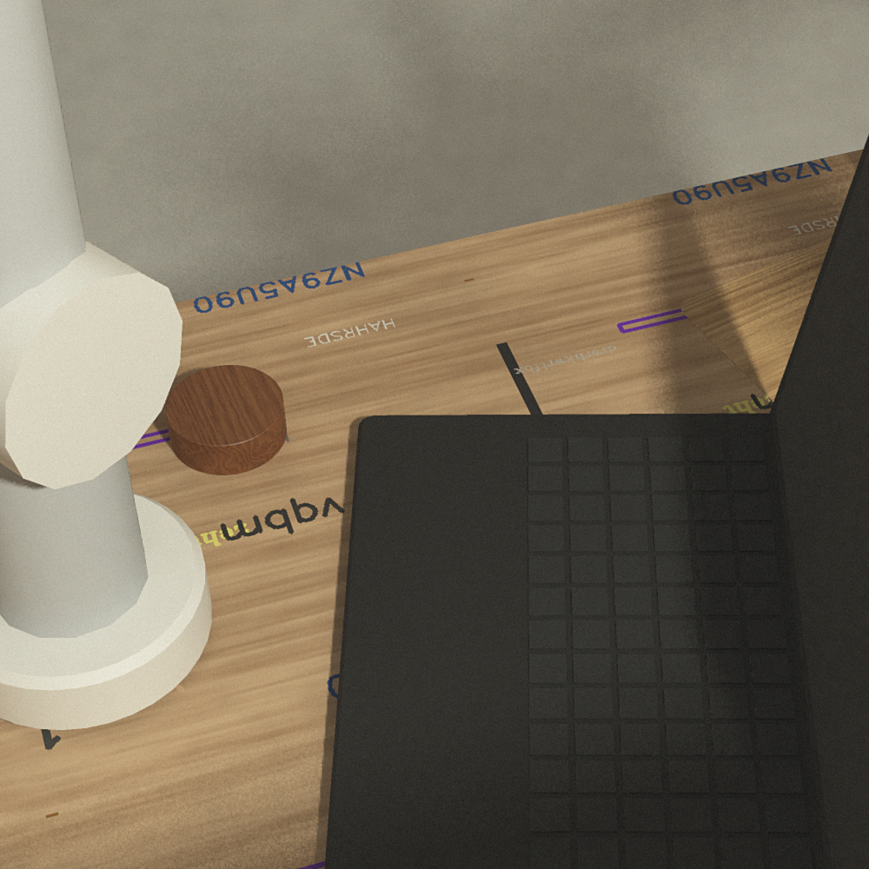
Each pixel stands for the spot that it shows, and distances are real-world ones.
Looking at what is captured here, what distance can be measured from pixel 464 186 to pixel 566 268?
4.419 feet

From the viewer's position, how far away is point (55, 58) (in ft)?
8.764

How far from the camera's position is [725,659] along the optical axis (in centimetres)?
91.7

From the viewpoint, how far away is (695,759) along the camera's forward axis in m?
0.880

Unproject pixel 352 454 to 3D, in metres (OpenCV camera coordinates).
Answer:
(-0.040, 0.010, 1.032)

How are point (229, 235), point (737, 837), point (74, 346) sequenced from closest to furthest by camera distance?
1. point (74, 346)
2. point (737, 837)
3. point (229, 235)

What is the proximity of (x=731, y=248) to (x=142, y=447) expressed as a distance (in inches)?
13.05

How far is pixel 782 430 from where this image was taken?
99.6 cm

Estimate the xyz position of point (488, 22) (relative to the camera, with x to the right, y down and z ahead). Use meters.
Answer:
(0.069, -0.521, 2.696)

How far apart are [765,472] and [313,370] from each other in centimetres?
23.5

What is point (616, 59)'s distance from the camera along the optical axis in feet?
8.622

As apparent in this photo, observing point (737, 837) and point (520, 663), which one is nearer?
point (737, 837)

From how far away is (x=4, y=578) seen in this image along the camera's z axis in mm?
891

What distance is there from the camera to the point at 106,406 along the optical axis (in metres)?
0.819

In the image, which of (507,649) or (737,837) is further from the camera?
(507,649)

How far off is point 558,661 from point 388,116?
5.623 feet

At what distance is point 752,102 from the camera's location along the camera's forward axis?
2554mm
